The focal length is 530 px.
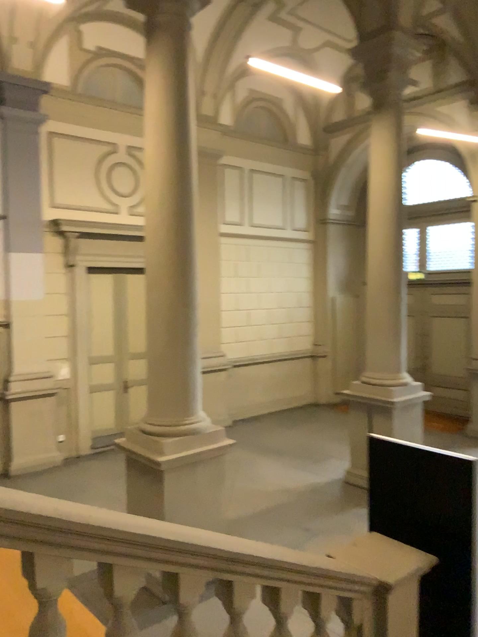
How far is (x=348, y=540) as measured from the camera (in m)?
3.27

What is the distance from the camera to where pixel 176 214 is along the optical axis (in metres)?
4.98

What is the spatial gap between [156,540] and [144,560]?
90 mm

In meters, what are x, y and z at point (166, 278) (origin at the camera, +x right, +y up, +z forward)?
(-0.68, 0.35, 4.97)

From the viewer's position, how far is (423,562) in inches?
118

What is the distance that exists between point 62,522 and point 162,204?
3713 mm

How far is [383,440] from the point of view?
11.4ft

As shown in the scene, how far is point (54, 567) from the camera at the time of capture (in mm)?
1733

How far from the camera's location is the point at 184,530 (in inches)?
80.7

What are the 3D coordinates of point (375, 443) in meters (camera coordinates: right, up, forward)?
(0.90, -0.84, 3.53)

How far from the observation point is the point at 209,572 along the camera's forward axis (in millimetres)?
2119

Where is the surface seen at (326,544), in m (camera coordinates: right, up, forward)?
(0.52, -1.38, 3.22)

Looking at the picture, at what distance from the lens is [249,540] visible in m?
2.39

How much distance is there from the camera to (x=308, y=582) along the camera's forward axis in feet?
8.05
